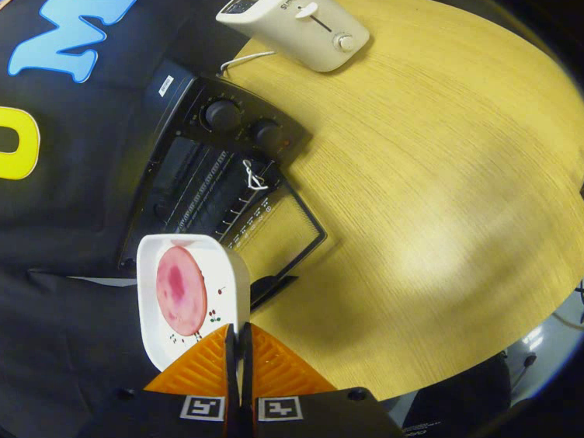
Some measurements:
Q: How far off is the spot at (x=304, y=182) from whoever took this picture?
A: 344 mm
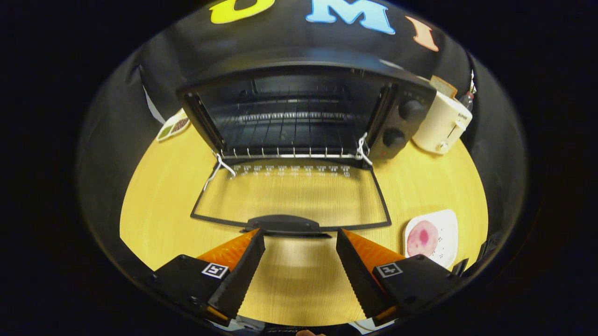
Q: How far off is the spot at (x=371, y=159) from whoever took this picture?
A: 254 mm
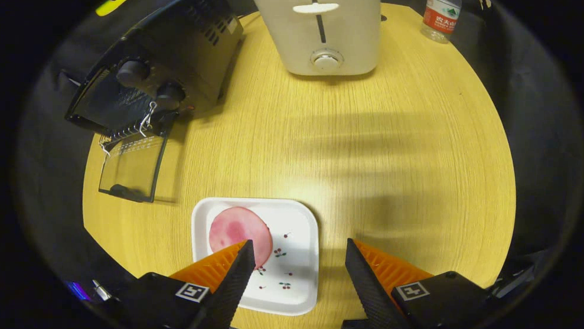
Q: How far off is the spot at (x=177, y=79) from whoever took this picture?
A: 174 mm
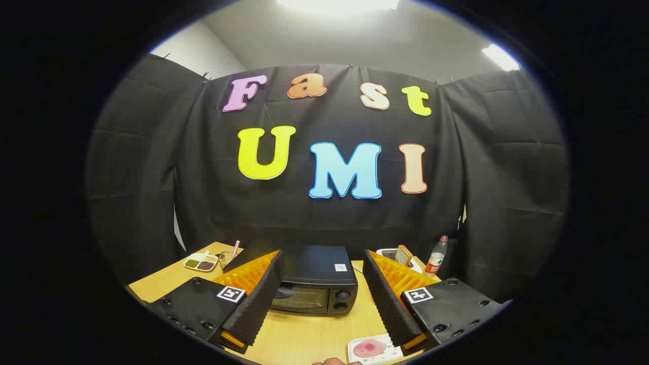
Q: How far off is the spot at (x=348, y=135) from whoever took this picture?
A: 793 mm
